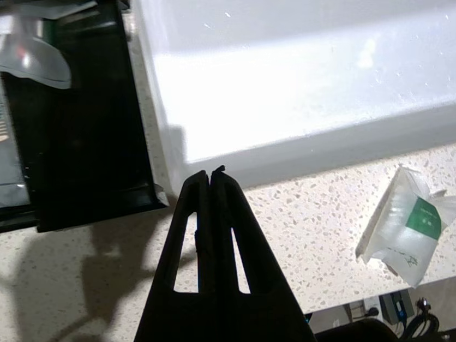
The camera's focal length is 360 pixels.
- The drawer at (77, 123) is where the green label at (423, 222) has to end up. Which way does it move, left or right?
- Left.
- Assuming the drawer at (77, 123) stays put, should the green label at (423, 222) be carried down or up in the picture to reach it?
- Up.
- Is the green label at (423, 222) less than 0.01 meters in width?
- Nope.
